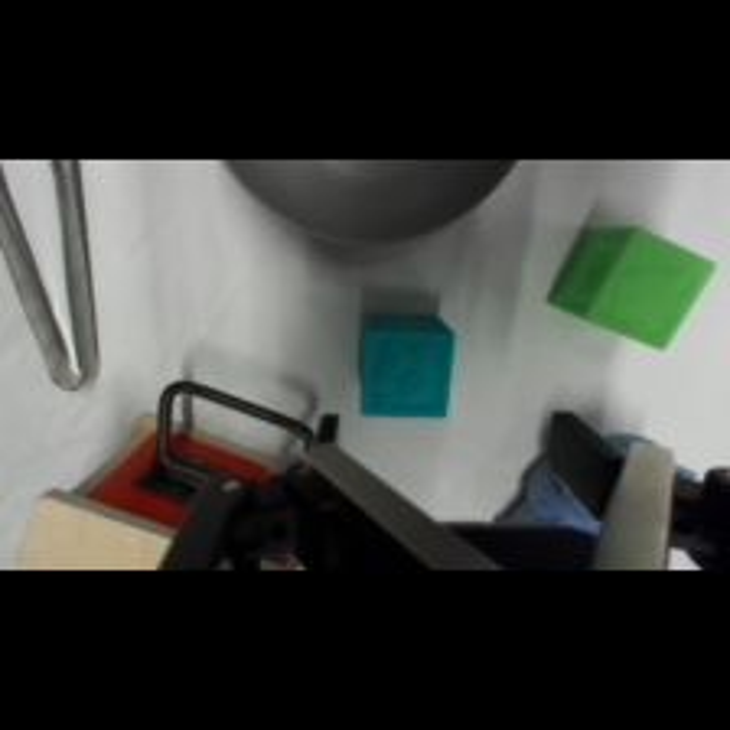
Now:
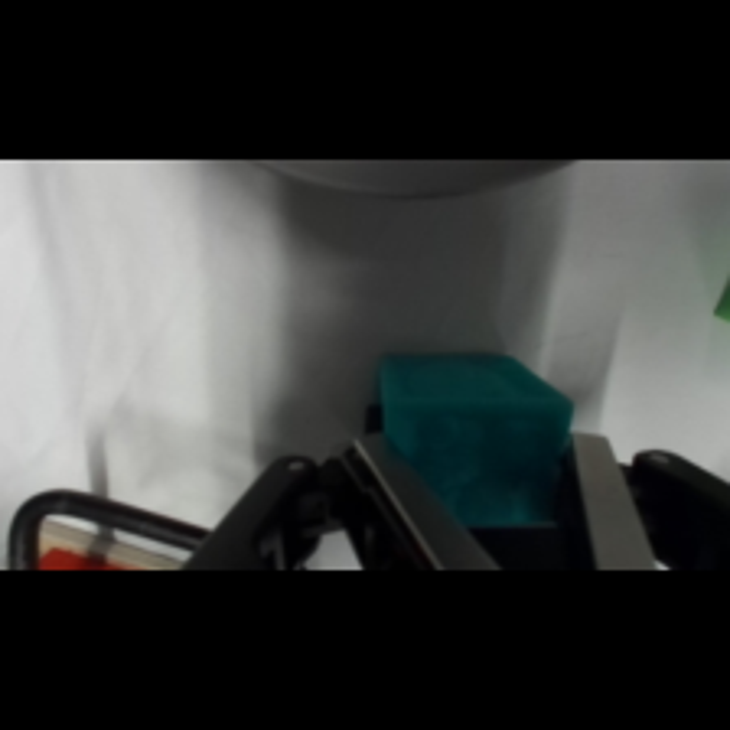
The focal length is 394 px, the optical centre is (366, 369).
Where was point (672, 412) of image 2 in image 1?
[527, 358]
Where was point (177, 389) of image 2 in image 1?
[238, 334]
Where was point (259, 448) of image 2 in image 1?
[284, 371]
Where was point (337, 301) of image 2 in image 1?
[333, 286]
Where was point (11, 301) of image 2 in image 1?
[147, 280]
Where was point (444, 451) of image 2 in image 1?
[382, 361]
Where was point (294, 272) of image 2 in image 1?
[309, 269]
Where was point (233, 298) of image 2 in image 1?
[274, 282]
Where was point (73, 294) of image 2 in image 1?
[183, 277]
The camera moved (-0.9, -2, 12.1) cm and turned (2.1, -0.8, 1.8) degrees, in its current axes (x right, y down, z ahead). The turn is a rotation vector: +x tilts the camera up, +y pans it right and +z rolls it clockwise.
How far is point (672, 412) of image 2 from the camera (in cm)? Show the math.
In image 1: (527, 358)
Lens distortion: small
Corrected for the turn = (527, 358) rotated by (-2.1, 0.8, -1.8) degrees = (533, 367)
Parallax in x = 533 - 672 = -139 px
Pixels from centre = 533 - 366 = 167 px
Depth = (focal length · move right - pixels from centre · move ahead) / parallax = (394 · (-0.9) - 167 · 12.1) / (-139) = (-354.6 - 2020.7) / (-139) = -2375.3 / (-139) = 17.1 cm
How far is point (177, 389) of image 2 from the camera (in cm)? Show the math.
In image 1: (238, 334)
Lens distortion: small
Corrected for the turn = (238, 334) rotated by (-2.1, 0.8, -1.8) degrees = (244, 353)
Parallax in x = 244 - 177 = 67 px
Pixels from centre = 244 - 366 = -122 px
Depth = (focal length · move right - pixels from centre · move ahead) / parallax = (394 · (-0.9) - (-122) · 12.1) / 67 = (-354.6 - (-1476.2)) / 67 = 1121.6 / 67 = 16.7 cm
